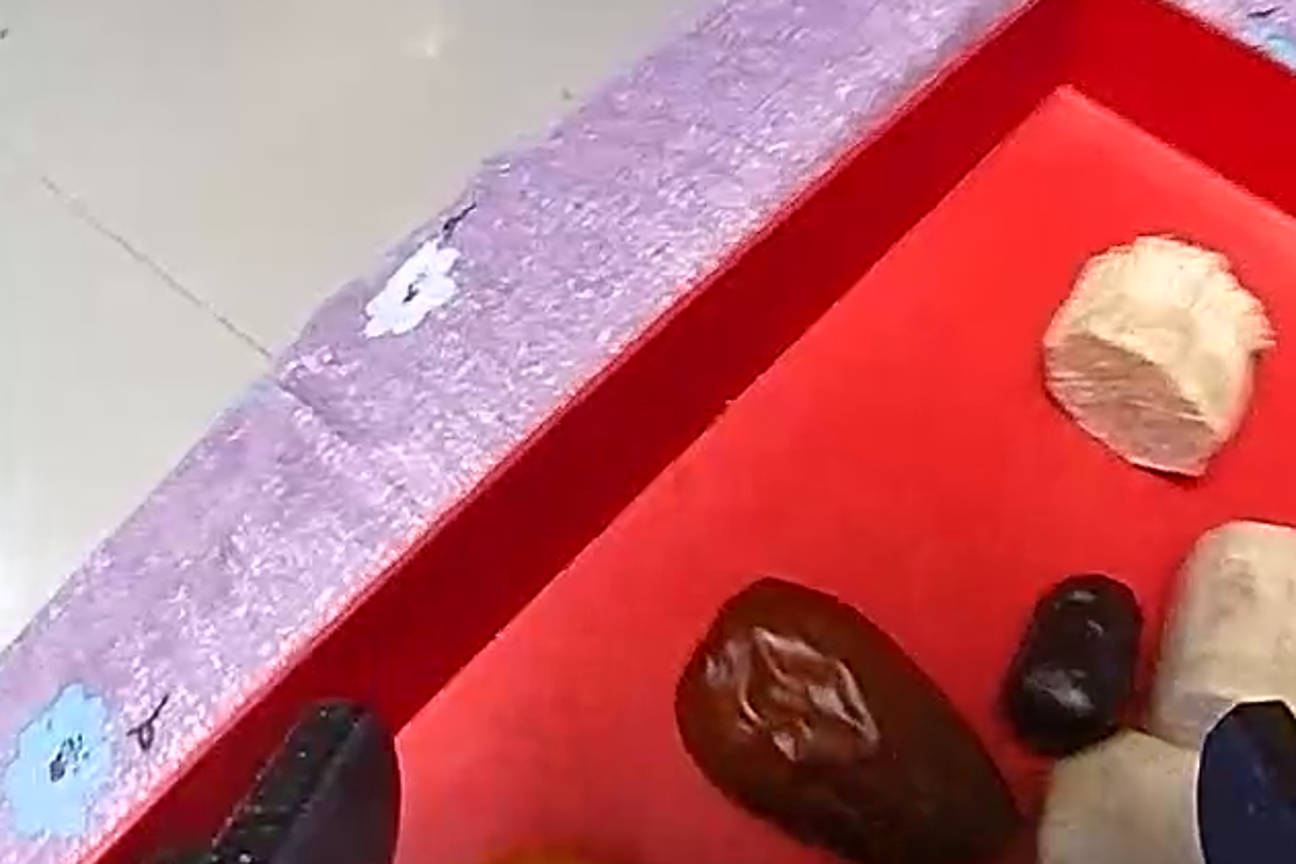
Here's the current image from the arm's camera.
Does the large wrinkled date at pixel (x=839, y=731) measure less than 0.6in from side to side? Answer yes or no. no
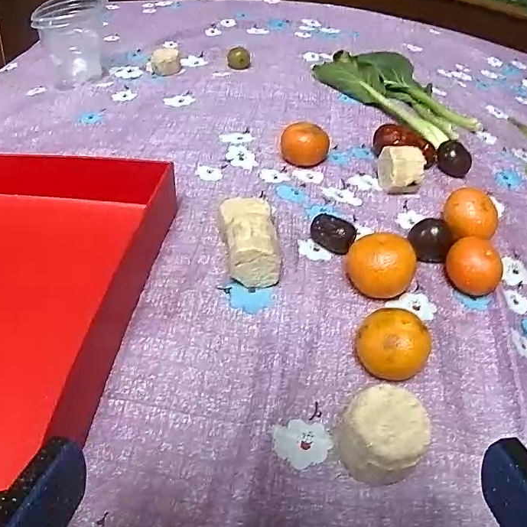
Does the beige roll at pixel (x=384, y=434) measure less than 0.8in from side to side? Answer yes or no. no
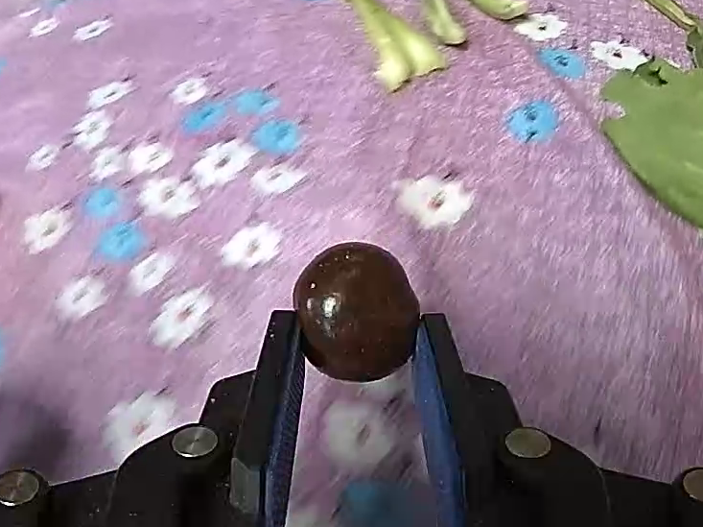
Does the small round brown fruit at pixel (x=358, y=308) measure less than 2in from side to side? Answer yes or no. yes
